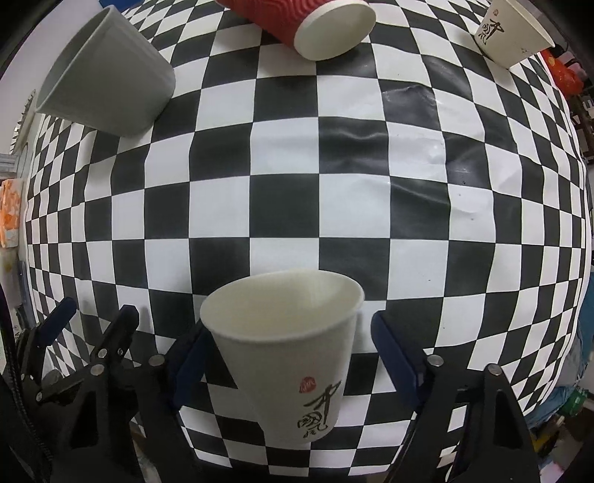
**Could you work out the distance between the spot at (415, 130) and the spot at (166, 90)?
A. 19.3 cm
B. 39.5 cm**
A

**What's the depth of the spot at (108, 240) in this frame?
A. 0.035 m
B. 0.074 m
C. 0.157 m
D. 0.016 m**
C

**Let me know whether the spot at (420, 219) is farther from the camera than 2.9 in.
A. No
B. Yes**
B

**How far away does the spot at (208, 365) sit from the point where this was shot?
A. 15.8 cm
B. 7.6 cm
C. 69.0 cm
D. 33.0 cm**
A

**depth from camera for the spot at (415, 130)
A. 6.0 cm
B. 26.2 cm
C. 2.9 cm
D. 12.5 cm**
D

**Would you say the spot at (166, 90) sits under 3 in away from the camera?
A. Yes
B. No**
B

